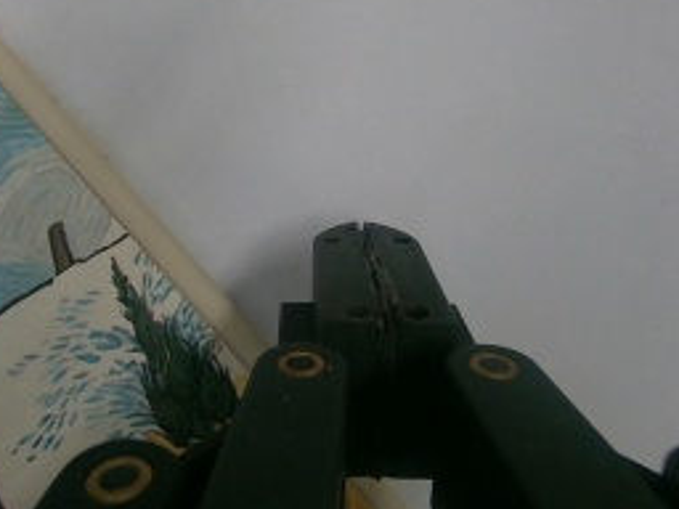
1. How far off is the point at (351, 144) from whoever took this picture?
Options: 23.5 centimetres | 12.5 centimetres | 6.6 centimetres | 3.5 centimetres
12.5 centimetres
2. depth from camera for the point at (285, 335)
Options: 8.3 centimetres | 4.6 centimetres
8.3 centimetres
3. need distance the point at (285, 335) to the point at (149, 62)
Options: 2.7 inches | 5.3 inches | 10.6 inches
2.7 inches
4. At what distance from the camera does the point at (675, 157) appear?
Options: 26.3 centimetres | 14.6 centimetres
14.6 centimetres
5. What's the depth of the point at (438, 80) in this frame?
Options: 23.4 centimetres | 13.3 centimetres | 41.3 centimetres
13.3 centimetres
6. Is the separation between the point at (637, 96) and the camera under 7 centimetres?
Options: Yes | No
No
